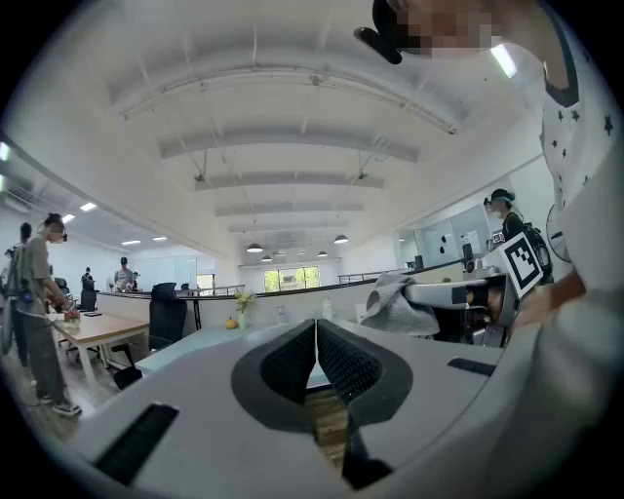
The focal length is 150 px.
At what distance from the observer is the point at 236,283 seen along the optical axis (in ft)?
18.096

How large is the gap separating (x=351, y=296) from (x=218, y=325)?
124.2cm

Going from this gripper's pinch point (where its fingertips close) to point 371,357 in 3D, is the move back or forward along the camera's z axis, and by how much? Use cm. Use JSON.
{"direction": "back", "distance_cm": 5.3}

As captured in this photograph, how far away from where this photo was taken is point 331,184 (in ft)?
13.028

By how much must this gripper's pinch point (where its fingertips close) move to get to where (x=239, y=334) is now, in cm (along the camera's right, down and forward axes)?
(-52.8, 56.5, 78.1)

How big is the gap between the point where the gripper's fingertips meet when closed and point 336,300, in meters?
1.292

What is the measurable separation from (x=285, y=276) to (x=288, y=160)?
4.084 meters

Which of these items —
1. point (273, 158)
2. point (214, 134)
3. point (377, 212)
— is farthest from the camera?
point (377, 212)

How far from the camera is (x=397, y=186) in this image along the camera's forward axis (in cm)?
387.2

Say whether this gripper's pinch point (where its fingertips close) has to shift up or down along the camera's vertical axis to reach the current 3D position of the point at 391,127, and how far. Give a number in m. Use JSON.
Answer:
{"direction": "up", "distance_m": 2.438}

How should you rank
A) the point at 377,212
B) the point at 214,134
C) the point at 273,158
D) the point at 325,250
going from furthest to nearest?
the point at 325,250, the point at 377,212, the point at 273,158, the point at 214,134

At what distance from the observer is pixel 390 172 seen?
3.668 metres

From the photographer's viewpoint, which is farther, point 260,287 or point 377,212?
point 260,287

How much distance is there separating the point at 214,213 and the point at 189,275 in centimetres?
241.4

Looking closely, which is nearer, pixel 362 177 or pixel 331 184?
pixel 362 177

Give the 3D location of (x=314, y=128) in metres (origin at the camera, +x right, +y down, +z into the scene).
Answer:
(0.034, -2.222, 2.270)

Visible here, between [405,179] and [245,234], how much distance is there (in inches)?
241.71

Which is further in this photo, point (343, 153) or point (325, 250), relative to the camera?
point (325, 250)

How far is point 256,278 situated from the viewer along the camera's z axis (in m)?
5.735

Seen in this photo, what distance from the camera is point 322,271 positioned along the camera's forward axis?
19.640 ft

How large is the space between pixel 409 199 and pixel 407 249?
188.9cm

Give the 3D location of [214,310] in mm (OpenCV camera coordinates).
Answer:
(-862, 553, 1100)

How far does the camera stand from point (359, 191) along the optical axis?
456.1cm

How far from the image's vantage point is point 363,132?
2.392m

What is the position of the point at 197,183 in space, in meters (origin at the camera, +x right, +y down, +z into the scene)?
(-3.079, -1.725, 3.147)

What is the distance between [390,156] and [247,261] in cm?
615.6

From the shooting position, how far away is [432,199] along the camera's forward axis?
279.0 cm
